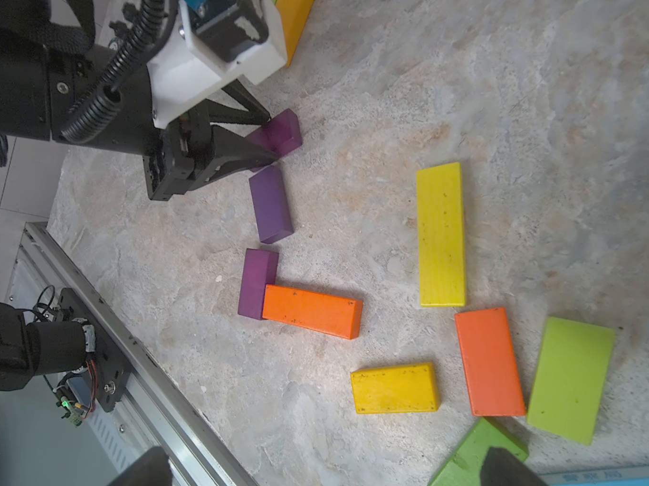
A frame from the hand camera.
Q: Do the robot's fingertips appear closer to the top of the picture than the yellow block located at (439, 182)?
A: No
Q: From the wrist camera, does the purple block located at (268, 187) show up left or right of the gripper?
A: Left
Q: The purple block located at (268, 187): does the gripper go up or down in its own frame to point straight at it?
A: Up
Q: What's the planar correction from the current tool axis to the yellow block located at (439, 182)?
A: 77mm to the right; 45mm up
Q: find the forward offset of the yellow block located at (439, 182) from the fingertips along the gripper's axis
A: Around 163mm
